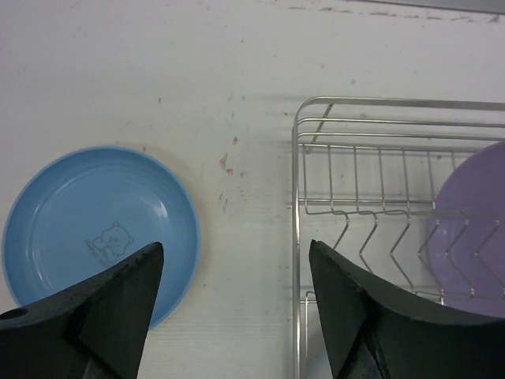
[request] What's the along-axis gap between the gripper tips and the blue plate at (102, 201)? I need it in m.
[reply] 0.138 metres
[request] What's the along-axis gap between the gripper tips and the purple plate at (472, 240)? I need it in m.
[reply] 0.094 metres
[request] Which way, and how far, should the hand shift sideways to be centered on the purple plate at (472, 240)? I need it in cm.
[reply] 23.6 centimetres to the right
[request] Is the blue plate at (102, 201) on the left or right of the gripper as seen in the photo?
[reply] left
